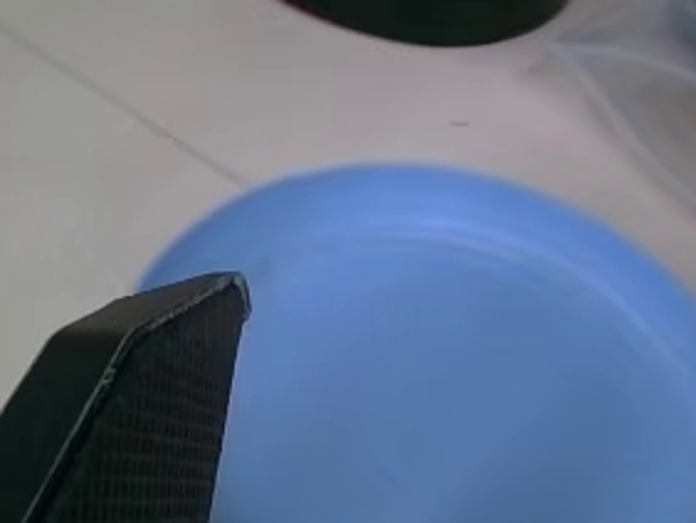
Please report the distance between the lens and pixel x=378, y=230. In inches, please. No need to be exact. Use a full sentence.
Answer:
From where the picture was taken, pixel x=378, y=230 is about 13 in away.
What is the direct line distance between pixel x=467, y=479 and pixel x=638, y=289? In inches, please. No need to be exact. Tell me briefly.
Answer:
Going straight from pixel x=467, y=479 to pixel x=638, y=289 covers 4 in.
Depth check: which is nearer the camera, pixel x=467, y=479 or pixel x=250, y=191? Use a full sentence.
Answer:
Of pixel x=467, y=479 and pixel x=250, y=191, the one in front from the camera's view is pixel x=467, y=479.
I need to know which is nearer the camera, pixel x=497, y=201 or pixel x=517, y=509. Use a full sentence.
Answer:
Looking at pixel x=497, y=201 and pixel x=517, y=509, the camera sits closer to pixel x=517, y=509.
Find the real distance, not the image one, between pixel x=497, y=201 and pixel x=480, y=398. In inches, please. No need to be exact. Use a full sentence.
Answer:
In the real scene, pixel x=497, y=201 and pixel x=480, y=398 are separated by 3 in, point to point.
What's the camera depth reading for the plate near x=450, y=432? In inches, please. No need to be exact. Use a full sentence.
Answer:
Seen from the camera, the plate near x=450, y=432 lies at a depth of 11 in.
Can you tell how far pixel x=480, y=398 is from the camera? In inches, please. No need to be exact. Tell me briefly.
Answer:
The image puts pixel x=480, y=398 at a depth of 12 in.
